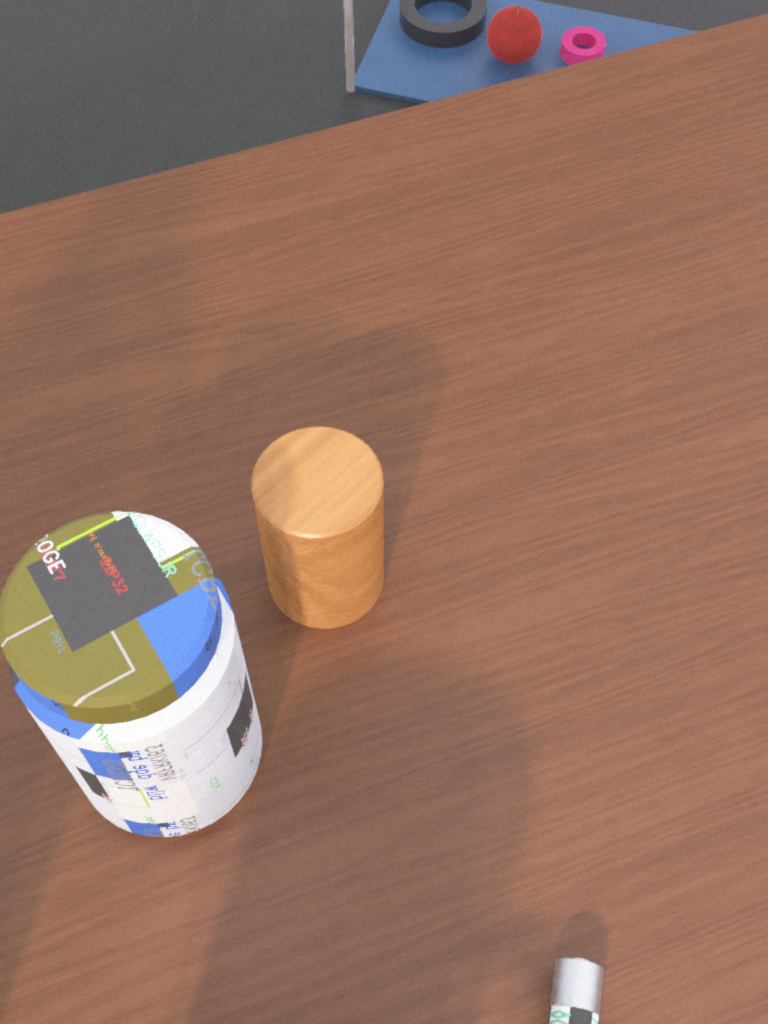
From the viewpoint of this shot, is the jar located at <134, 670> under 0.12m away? No.
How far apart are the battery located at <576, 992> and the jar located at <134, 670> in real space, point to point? Approx. 0.161m.
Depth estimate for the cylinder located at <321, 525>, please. Approx. 0.369m.
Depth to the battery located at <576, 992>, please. Approx. 0.349m.
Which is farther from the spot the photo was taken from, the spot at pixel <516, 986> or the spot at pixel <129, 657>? The spot at pixel <516, 986>.
